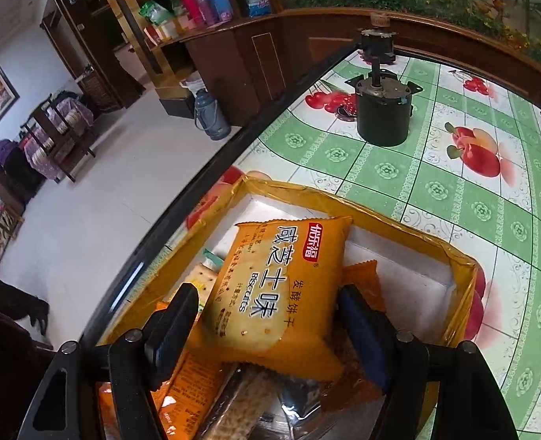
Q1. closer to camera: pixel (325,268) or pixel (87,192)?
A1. pixel (325,268)

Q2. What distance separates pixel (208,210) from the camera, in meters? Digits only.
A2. 0.188

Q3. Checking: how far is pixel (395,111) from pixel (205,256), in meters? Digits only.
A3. 0.212

